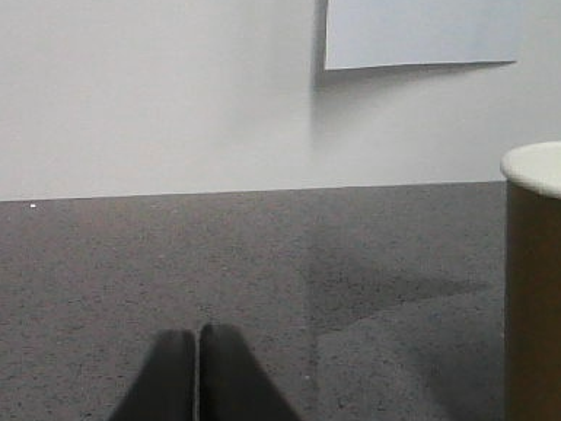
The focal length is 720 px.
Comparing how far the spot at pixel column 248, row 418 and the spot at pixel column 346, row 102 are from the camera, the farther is the spot at pixel column 346, row 102.
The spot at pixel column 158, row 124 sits 0.64 metres from the camera.
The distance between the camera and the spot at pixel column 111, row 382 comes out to 0.35 metres.
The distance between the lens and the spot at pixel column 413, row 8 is 0.62 metres.
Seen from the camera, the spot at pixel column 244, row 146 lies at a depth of 0.66 metres.
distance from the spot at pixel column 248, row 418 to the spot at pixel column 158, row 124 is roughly 0.58 metres
